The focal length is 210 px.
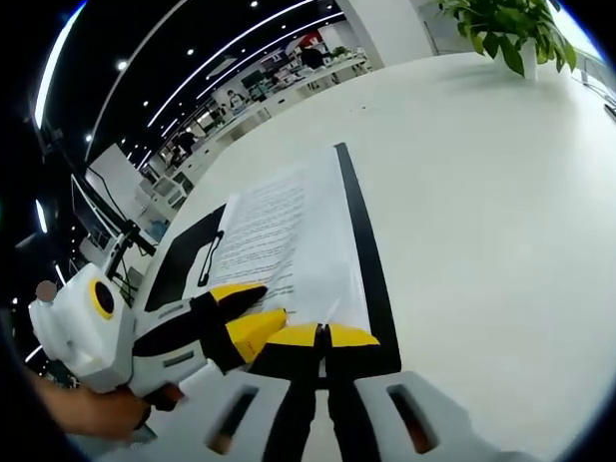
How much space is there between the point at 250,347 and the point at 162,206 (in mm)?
3640

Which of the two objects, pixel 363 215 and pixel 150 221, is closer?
pixel 363 215

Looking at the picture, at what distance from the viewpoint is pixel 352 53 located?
3560mm

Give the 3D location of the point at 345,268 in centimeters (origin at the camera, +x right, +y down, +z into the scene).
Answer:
(2.8, 2.8, 15.3)

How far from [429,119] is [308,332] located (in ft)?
1.061

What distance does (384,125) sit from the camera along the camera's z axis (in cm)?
29.5

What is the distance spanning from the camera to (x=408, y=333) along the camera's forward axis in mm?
108

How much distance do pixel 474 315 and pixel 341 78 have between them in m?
4.910

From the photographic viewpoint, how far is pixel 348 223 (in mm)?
188

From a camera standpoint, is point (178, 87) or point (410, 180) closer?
point (410, 180)

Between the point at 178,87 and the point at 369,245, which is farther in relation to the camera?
the point at 178,87

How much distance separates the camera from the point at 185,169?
96.01 inches

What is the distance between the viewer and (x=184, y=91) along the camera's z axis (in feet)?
13.188

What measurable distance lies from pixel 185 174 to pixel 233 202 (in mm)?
2747

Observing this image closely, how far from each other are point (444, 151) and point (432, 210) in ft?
0.309

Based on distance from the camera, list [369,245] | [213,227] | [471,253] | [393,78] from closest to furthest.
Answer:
[471,253]
[369,245]
[213,227]
[393,78]

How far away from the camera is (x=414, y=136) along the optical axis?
9.27 inches

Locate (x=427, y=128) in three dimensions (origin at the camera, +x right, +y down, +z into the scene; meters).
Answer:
(0.165, -0.144, 0.233)

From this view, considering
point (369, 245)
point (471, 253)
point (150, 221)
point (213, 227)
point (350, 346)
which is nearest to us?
point (350, 346)

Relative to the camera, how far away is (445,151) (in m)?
0.189

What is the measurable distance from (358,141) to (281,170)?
0.137m

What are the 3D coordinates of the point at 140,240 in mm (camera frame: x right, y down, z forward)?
(-591, 33, 567)

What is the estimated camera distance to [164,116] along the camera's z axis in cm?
400.5
